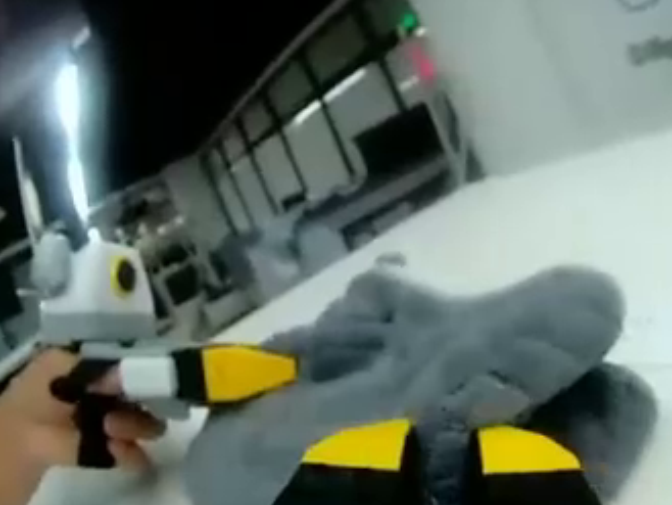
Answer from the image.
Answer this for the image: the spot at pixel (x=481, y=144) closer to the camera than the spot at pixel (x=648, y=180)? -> Nope
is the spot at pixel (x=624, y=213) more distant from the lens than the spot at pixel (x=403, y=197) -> Nope
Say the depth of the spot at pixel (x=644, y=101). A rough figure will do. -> Roughly 1.8 metres
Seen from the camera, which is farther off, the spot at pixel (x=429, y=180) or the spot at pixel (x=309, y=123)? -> The spot at pixel (x=309, y=123)
